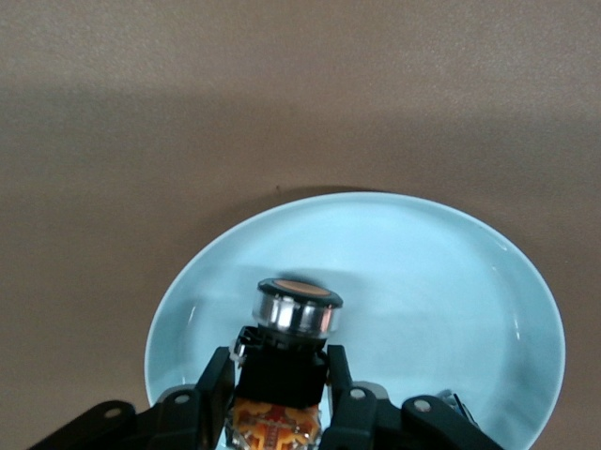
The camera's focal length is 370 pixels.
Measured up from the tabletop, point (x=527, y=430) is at 0.7 inches.
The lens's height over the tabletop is 5.8 inches.
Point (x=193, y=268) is 0.7 inches above the tabletop.
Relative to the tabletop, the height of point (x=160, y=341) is 0.7 inches.
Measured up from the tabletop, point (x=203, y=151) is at 0.0 inches.
